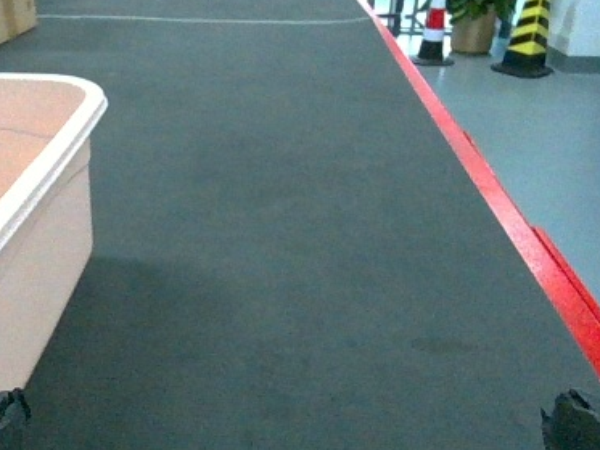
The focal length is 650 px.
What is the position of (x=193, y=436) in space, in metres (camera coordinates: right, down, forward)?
(-0.063, 0.127, 0.374)

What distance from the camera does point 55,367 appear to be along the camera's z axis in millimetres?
415

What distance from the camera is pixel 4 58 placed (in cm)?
112.6

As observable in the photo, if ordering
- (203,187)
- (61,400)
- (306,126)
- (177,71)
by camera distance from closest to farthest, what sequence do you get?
(61,400)
(203,187)
(306,126)
(177,71)

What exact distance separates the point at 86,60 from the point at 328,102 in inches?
18.25

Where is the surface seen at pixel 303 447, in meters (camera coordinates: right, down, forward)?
(0.002, 0.131, 0.375)

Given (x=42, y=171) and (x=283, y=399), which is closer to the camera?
(x=42, y=171)

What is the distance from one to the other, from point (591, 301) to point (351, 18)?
1161 millimetres

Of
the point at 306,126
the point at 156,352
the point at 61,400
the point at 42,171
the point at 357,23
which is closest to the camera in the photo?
the point at 42,171

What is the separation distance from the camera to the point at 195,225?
61.2 centimetres

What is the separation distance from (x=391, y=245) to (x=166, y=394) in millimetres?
276

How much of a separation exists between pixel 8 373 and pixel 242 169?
1.432 ft

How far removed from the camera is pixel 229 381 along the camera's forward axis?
0.419 metres

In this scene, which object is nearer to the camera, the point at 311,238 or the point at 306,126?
the point at 311,238

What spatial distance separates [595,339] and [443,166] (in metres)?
0.331

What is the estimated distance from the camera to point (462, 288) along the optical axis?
543 mm

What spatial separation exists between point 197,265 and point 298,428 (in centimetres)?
20.2

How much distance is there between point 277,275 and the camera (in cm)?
54.2

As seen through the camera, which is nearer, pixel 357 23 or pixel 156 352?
pixel 156 352

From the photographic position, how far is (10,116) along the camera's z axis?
48.8 centimetres

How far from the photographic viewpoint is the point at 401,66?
118.8 centimetres

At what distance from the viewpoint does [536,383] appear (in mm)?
441

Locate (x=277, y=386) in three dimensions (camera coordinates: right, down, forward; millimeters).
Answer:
(-15, 106, 418)
